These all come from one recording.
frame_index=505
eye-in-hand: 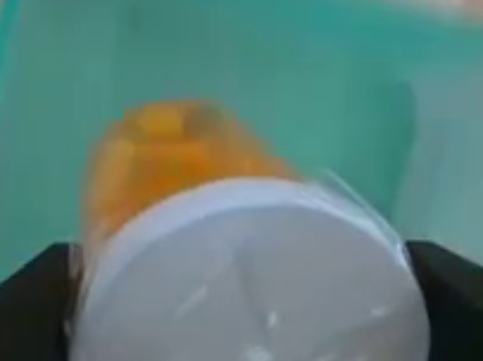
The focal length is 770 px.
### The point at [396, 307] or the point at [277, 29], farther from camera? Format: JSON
{"estimate": "point at [277, 29]"}

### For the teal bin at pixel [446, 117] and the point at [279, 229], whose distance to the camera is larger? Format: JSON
{"estimate": "teal bin at pixel [446, 117]"}

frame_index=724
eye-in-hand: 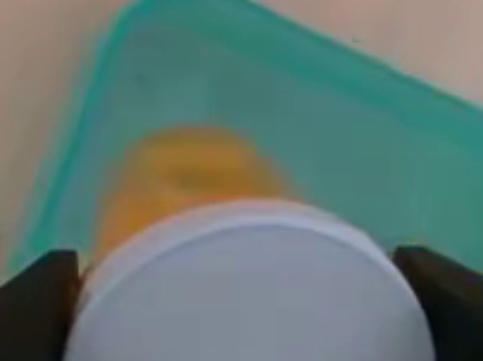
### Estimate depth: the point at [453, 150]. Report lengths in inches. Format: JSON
{"estimate_in": 10.7}

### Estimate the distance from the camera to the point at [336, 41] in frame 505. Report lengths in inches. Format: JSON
{"estimate_in": 12.4}

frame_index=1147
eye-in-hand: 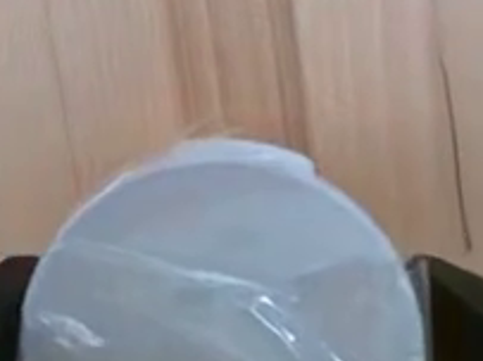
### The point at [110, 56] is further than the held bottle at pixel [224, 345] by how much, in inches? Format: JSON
{"estimate_in": 2.5}

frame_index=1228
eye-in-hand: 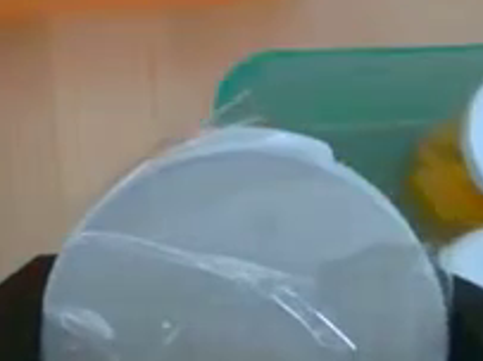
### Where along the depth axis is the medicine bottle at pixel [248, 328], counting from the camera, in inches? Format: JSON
{"estimate_in": 3.3}

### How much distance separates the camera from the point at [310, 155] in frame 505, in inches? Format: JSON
{"estimate_in": 12.4}

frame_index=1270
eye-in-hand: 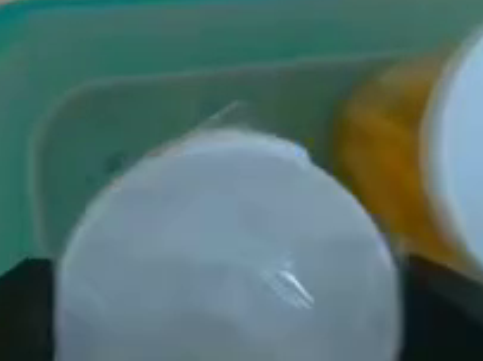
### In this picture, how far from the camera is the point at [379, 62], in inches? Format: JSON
{"estimate_in": 7.0}

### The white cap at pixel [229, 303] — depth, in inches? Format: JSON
{"estimate_in": 3.7}

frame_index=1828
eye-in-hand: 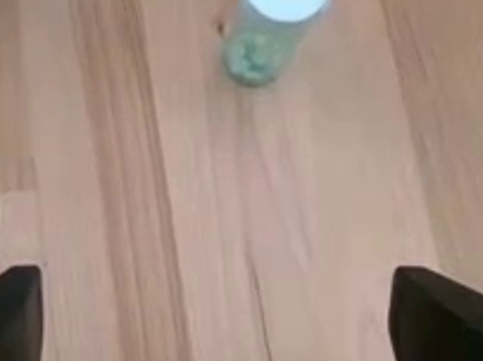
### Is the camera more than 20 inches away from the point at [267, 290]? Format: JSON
{"estimate": false}

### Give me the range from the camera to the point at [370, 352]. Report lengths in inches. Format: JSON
{"estimate_in": 11.1}

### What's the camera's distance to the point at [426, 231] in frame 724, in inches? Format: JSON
{"estimate_in": 10.8}

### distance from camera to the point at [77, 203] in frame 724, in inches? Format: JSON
{"estimate_in": 9.1}

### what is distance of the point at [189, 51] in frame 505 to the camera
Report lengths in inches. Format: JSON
{"estimate_in": 11.5}

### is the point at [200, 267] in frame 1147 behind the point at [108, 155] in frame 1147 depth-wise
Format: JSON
{"estimate": false}

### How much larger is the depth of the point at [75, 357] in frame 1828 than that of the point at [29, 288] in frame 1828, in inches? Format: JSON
{"estimate_in": 6.9}

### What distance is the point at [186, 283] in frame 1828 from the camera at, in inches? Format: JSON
{"estimate_in": 10.9}

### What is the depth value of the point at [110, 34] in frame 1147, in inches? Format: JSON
{"estimate_in": 5.9}

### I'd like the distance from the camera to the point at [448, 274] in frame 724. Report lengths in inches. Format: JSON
{"estimate_in": 3.8}

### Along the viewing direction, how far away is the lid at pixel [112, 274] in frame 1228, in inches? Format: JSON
{"estimate_in": 3.4}

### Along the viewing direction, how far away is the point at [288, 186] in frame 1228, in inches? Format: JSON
{"estimate_in": 3.4}

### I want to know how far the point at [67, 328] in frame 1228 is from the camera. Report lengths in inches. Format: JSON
{"estimate_in": 3.4}

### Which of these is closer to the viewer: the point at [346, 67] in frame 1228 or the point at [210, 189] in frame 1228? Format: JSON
{"estimate": "point at [210, 189] in frame 1228"}

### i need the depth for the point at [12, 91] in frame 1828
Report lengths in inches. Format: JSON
{"estimate_in": 11.2}

